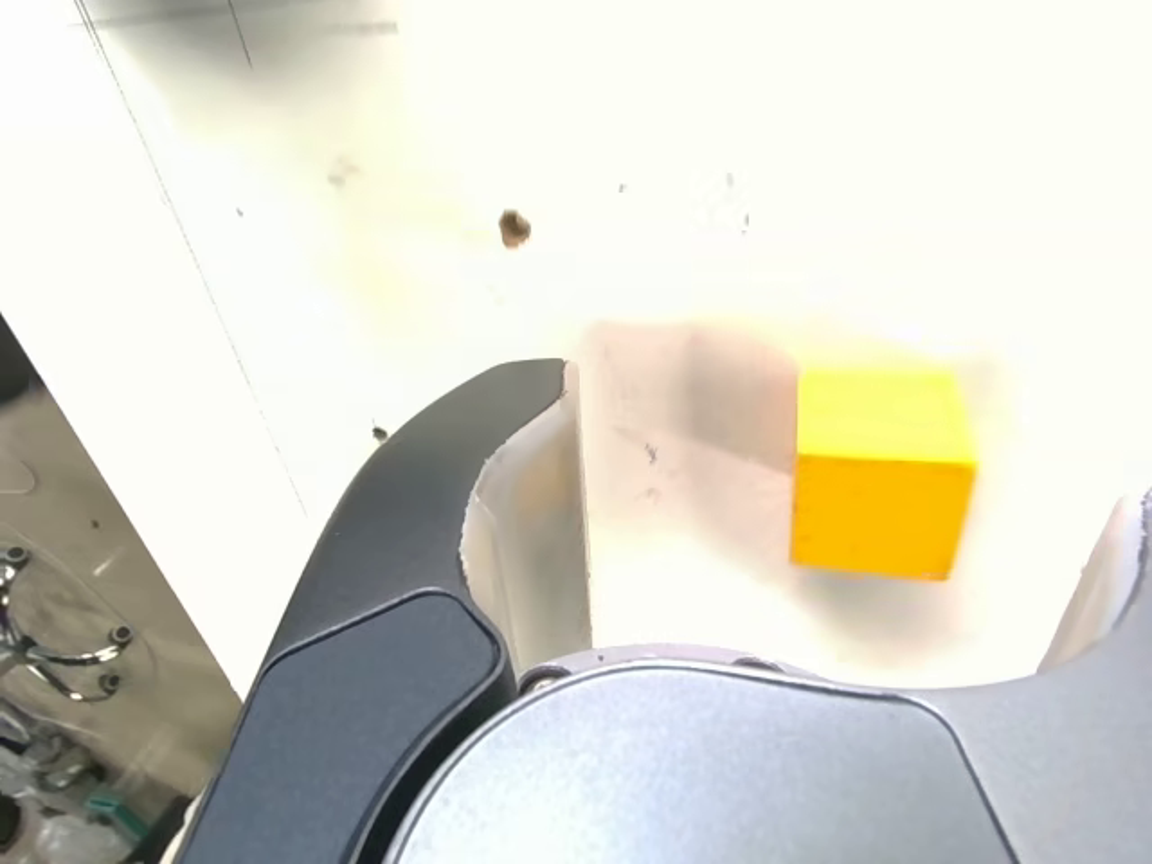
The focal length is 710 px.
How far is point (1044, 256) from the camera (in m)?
0.17
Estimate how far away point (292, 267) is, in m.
0.23
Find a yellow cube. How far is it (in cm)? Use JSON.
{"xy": [886, 454], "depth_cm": 16.7}
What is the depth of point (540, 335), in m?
0.22
